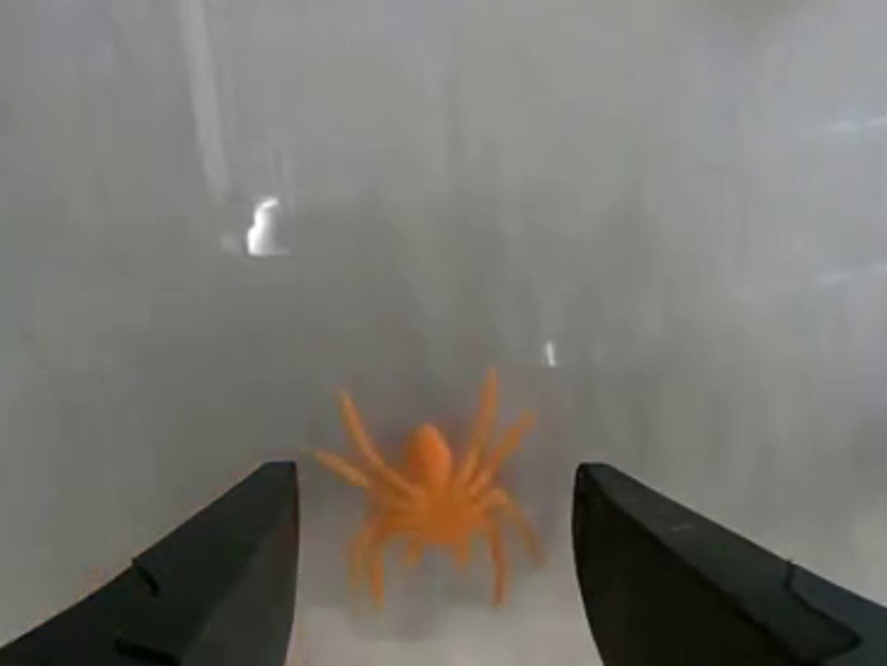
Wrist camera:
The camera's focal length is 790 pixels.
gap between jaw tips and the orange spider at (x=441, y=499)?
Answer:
approximately 0.6 cm
